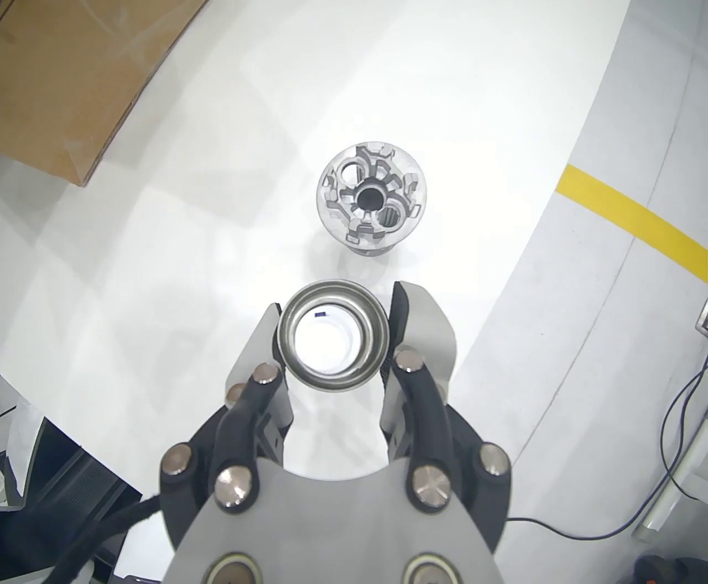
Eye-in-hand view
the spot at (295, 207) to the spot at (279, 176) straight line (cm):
2.9
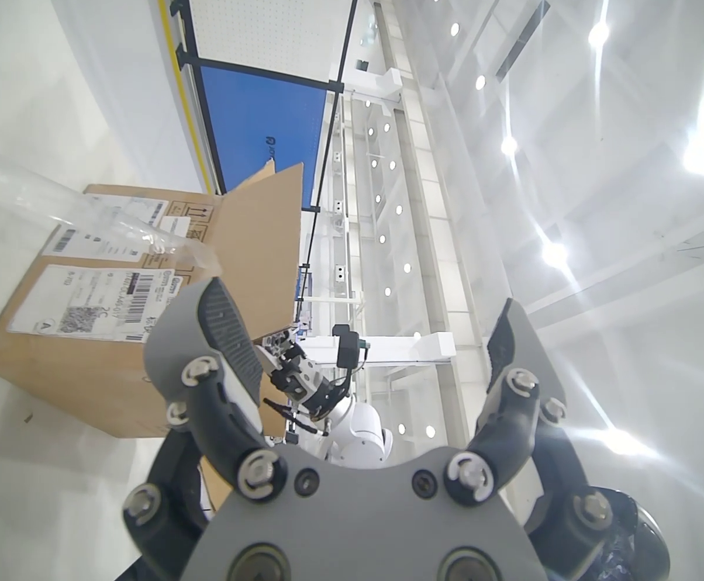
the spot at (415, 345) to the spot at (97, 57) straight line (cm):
476.1
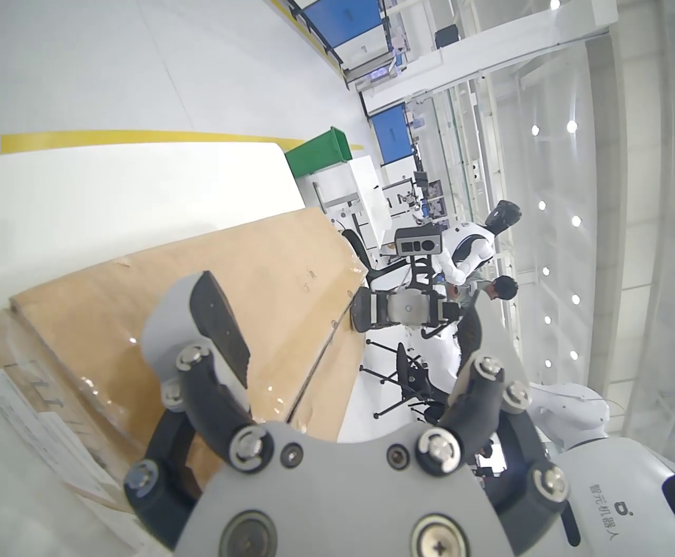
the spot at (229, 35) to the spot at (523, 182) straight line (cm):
595.1
